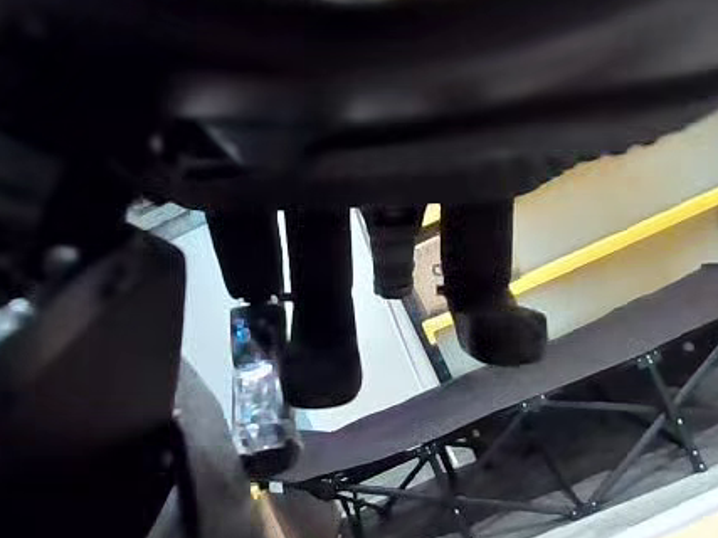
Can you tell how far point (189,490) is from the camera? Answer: roughly 0.064 m
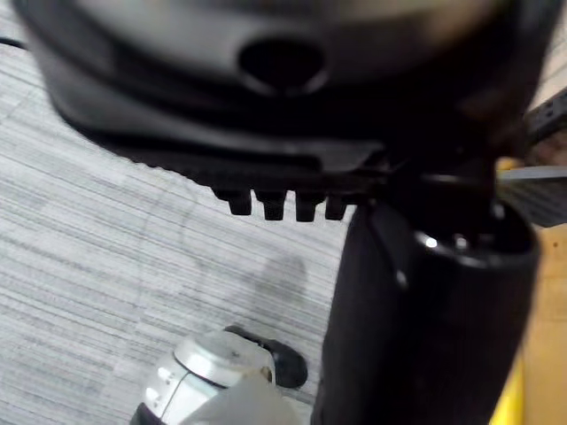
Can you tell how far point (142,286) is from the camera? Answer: roughly 0.557 m
